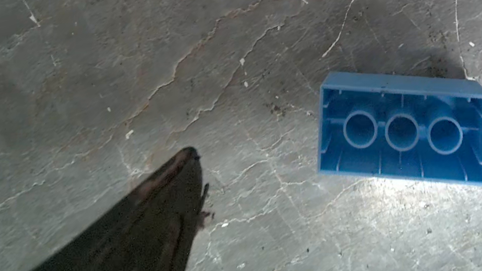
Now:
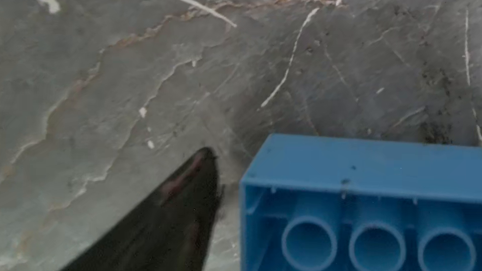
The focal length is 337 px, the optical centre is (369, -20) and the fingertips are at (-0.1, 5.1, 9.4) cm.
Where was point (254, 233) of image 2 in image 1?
[326, 122]
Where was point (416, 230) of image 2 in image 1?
[425, 120]
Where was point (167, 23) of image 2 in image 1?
[262, 1]
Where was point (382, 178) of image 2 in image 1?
[405, 85]
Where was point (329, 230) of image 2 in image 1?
[373, 119]
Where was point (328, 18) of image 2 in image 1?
out of view
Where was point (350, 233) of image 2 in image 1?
[386, 121]
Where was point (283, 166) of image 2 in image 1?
[344, 79]
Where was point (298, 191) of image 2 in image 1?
[354, 95]
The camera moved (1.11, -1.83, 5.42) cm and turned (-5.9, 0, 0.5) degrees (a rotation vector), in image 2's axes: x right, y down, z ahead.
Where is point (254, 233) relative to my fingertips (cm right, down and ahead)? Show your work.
Same point in image 1: (326, 122)
Lens distortion: small
With the camera's turn undone = (326, 122) rotated by (5.9, 0, -0.5) degrees = (329, 83)
Shift in y = 83 - 233 = -150 px
Pixels from centre = 83 - (-20) = 103 px
Depth = (focal length * move down - pixels from centre * move ahead) / shift = (337 * (-1.83) - 103 * 5.42) / (-150) = (-616.71 - 558.26) / (-150) = -1174.97 / (-150) = 7.8 cm
Right of the camera ≈ -2.7 cm
Down from the camera ≈ 5.5 cm
From the fingertips = (right, down, depth) - fingertips = (-2.7, 5.5, 7.8) - (-0.1, 5.1, 9.4) = (-2.6, 0.4, -1.6) cm
If I closed now, would that point be between the fingertips? maybe
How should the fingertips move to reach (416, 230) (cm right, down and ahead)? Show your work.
Same point in image 1: (425, 120)
Lens distortion: small
With the camera's turn undone = (425, 120) rotated by (5.9, 0, -0.5) degrees = (424, 80)
Shift in y = 80 - 230 = -150 px
Pixels from centre = 80 - (-20) = 100 px
Depth = (focal length * move down - pixels from centre * move ahead) / shift = (337 * (-1.83) - 100 * 5.42) / (-150) = (-616.71 - 542) / (-150) = -1158.71 / (-150) = 7.7 cm
Right of the camera ≈ 1.1 cm
Down from the camera ≈ 5.4 cm
From the fingertips = (right, down, depth) - fingertips = (1.1, 5.4, 7.7) - (-0.1, 5.1, 9.4) = (1.2, 0.3, -1.7) cm
If I closed now, would that point be between the fingertips? yes
